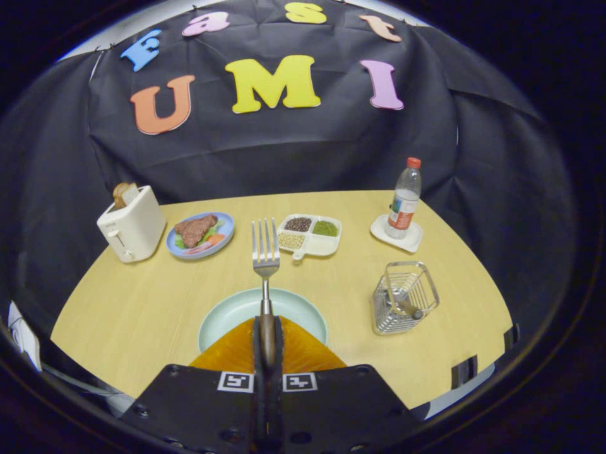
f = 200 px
Q1. How far is the tabletop at pixel (149, 309) from where the picture was taken? Reply in plain English.
A1. Depth: 28.6 cm.

Q2. How far does the point at (285, 87) lie from the point of view of this shot? Reply in plain English.
A2. Maybe 62.8 cm.

Q3. Which is nearer to the camera, would you say: the point at (285, 257) or the point at (194, 335)? Reply in plain English.
A3. Going with the point at (194, 335).

Q4. please estimate depth for the pale green plate at pixel (238, 309)
Reply in plain English.
A4. Close to 31.0 cm.

Q5. Checking: how far is the point at (178, 132) from my camera right now? Reply in plain English.
A5. I'd say 63.6 cm.

Q6. Going by depth from the camera, is the point at (401, 329) the nearer one relative to the point at (122, 161)? (yes/no)
A6. yes

Q7. Estimate depth: the point at (246, 113). Reply in plain English.
A7. About 67.0 cm.

